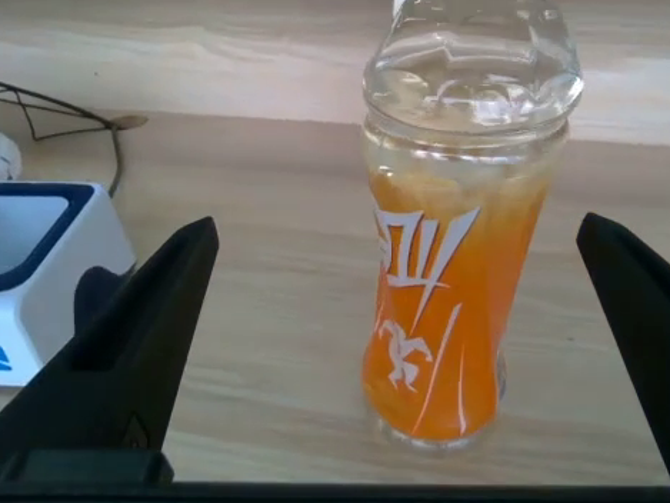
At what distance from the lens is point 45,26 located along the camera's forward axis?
59.0cm

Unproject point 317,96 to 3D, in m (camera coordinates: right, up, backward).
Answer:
(-0.019, 0.179, -0.549)

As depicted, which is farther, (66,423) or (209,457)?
(209,457)

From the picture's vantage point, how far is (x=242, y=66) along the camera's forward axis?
1.812 feet

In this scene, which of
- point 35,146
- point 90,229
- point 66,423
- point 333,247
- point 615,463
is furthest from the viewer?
point 35,146

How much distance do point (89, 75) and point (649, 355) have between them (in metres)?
0.685

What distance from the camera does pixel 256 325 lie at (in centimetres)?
30.2

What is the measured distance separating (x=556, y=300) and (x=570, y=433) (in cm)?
9.6

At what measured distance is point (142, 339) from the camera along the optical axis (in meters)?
0.085

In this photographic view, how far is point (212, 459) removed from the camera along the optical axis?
235mm

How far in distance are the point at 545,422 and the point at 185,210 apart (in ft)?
1.068

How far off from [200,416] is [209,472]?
0.032 m

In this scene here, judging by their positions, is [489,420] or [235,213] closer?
[489,420]

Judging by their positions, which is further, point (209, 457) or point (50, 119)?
point (50, 119)

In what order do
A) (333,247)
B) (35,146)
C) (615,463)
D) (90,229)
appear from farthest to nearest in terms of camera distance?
(35,146) > (333,247) > (90,229) > (615,463)

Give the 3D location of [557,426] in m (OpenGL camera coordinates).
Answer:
(0.114, -0.090, -0.234)

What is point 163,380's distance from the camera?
9.1 cm

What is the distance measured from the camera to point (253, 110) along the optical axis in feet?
1.905

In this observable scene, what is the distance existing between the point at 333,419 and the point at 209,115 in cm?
46.1

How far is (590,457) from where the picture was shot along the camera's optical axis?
0.220 metres

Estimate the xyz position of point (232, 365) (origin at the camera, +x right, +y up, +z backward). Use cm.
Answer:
(-5.9, -6.6, -27.9)

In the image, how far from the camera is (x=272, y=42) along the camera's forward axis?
1.727ft

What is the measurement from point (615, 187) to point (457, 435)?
0.303 metres
